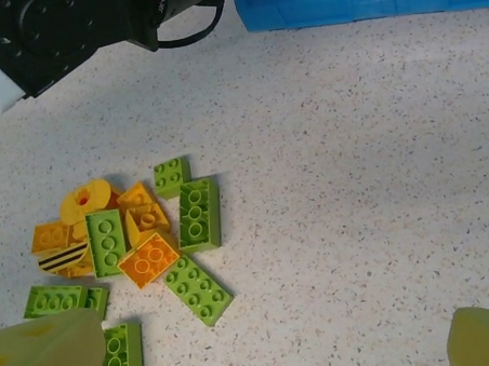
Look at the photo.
Q: how far are the fingertips from the slanted green brick at x=172, y=173?
A) 135.6 cm
B) 67.7 cm
C) 33.8 cm
C
